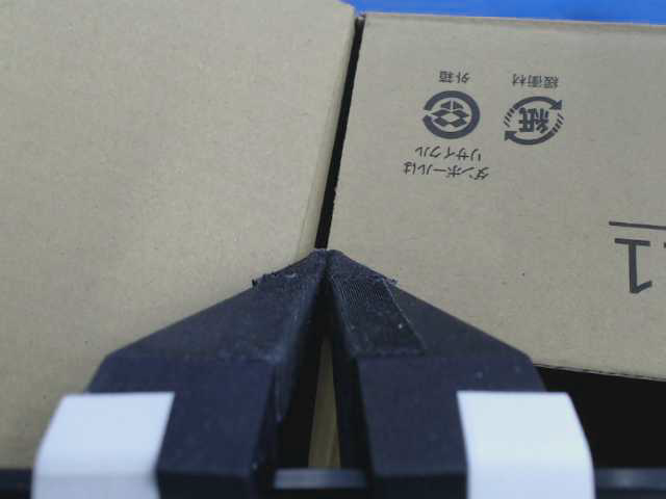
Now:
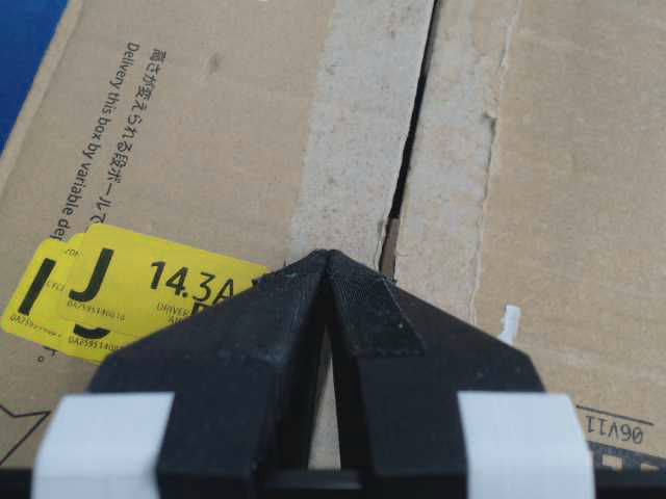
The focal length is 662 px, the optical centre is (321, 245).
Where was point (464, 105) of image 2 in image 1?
out of view
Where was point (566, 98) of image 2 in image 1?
out of view
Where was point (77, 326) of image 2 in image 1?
out of view
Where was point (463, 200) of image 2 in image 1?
out of view
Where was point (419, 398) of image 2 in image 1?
on the gripper
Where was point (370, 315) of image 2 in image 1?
on the gripper
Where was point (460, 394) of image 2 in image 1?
on the gripper
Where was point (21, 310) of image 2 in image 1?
out of view
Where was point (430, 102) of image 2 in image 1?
out of view
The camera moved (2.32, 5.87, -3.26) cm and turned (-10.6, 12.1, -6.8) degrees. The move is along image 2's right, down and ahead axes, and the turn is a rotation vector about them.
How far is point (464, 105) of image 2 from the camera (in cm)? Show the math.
In image 1: out of view, so can't triangulate
Depth by eye ≈ 22.6 cm
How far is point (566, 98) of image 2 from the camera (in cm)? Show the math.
In image 1: out of view, so can't triangulate
Depth by eye ≈ 23.3 cm
